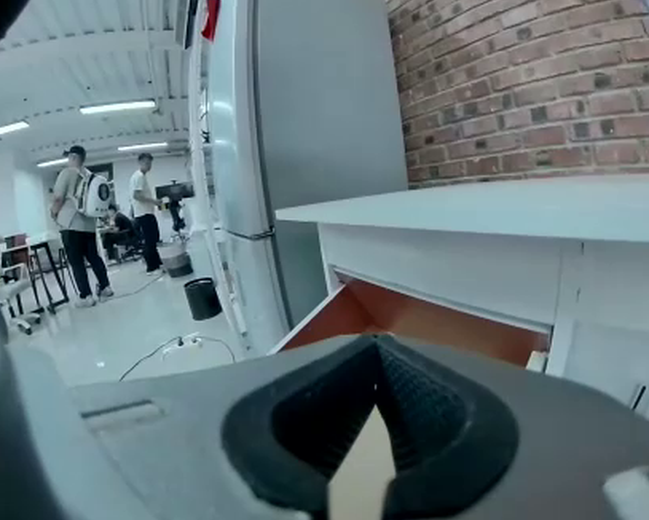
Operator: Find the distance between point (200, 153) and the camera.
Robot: 92.0 cm
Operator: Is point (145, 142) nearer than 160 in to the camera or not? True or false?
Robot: false
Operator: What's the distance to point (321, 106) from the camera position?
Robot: 57.4 cm
